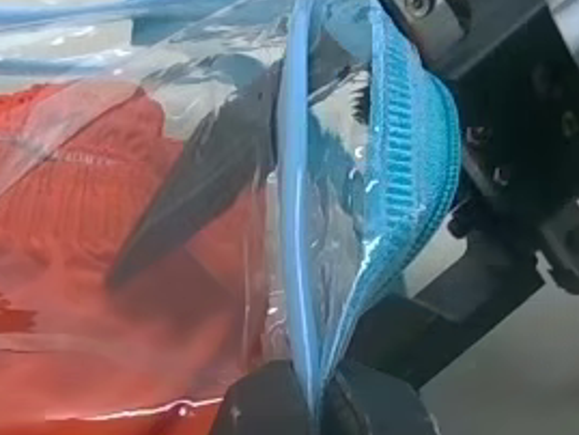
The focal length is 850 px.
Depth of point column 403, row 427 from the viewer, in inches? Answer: 2.9 in
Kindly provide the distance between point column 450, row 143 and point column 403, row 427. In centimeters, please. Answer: 7.1 cm
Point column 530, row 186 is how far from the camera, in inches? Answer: 6.4 in
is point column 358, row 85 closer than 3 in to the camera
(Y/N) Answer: N
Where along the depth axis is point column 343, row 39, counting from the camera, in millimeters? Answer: 145 mm
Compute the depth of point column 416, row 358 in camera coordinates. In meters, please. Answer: 0.163 m
